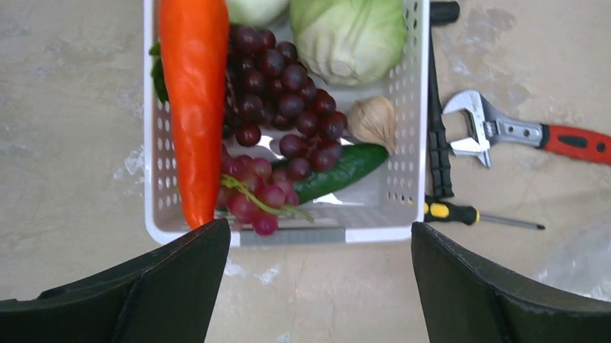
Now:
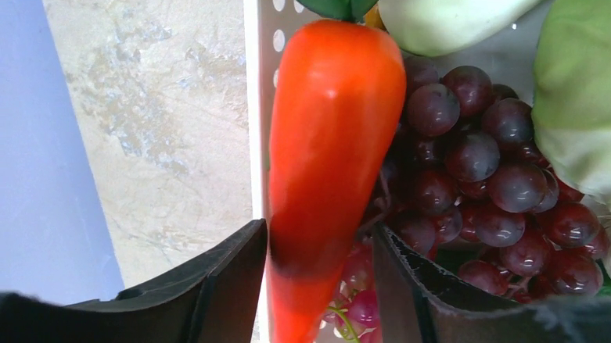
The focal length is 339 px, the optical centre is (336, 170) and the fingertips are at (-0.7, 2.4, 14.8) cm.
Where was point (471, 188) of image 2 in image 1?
[273, 87]
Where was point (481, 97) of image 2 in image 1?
[271, 39]
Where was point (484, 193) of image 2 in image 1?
[280, 88]
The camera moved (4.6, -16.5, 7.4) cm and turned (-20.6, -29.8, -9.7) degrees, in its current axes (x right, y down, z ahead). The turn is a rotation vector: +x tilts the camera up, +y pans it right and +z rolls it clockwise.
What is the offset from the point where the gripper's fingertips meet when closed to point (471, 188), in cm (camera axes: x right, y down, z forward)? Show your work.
Same point in image 1: (273, 87)
Lens distortion: small
Corrected for the turn = (273, 87) rotated by (20.6, 29.8, 9.7) degrees = (493, -69)
Shift in y = -69 - 188 = -257 px
Pixels from centre = -69 - 170 = -239 px
Depth = (focal length * move down - pixels from centre * move ahead) / shift = (339 * (-16.5) - (-239) * 7.4) / (-257) = (-5593.5 - (-1768.6)) / (-257) = -3824.9 / (-257) = 14.9 cm
Right of the camera = (x - centre x) * depth / focal length = (471 - 336) * 14.9 / 339 = 5.9 cm
Down from the camera = (y - centre y) * depth / focal length = (188 - 170) * 14.9 / 339 = 0.8 cm
From the fingertips = (right, down, depth) - fingertips = (5.9, 0.8, 14.9) - (-0.7, 2.4, 14.8) = (6.6, -1.6, 0.1) cm
Would closing now pinch that exact spot? no
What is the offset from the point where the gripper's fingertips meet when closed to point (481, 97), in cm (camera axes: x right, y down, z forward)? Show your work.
Same point in image 1: (271, 39)
Lens distortion: small
Corrected for the turn = (271, 39) rotated by (20.6, 29.8, 9.7) degrees = (506, -145)
Shift in y = -145 - 97 = -242 px
Pixels from centre = -145 - 170 = -315 px
Depth = (focal length * move down - pixels from centre * move ahead) / shift = (339 * (-16.5) - (-315) * 7.4) / (-242) = (-5593.5 - (-2331)) / (-242) = -3262.5 / (-242) = 13.5 cm
Right of the camera = (x - centre x) * depth / focal length = (481 - 336) * 13.5 / 339 = 5.8 cm
Down from the camera = (y - centre y) * depth / focal length = (97 - 170) * 13.5 / 339 = -2.9 cm
From the fingertips = (right, down, depth) - fingertips = (5.8, -2.9, 13.5) - (-0.7, 2.4, 14.8) = (6.5, -5.3, -1.3) cm
Would closing now pinch that exact spot? no
